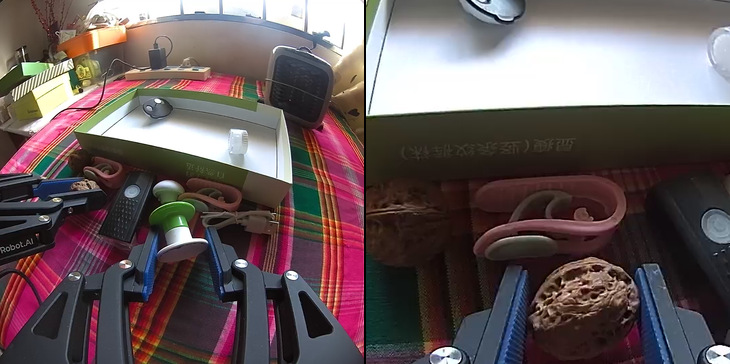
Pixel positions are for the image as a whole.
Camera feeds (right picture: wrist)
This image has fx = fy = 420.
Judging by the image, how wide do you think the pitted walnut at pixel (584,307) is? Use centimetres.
3.0 cm
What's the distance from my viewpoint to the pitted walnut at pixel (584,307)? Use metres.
0.100 m
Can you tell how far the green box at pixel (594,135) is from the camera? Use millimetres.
142 mm
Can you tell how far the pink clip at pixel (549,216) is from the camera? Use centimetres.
13.1 cm
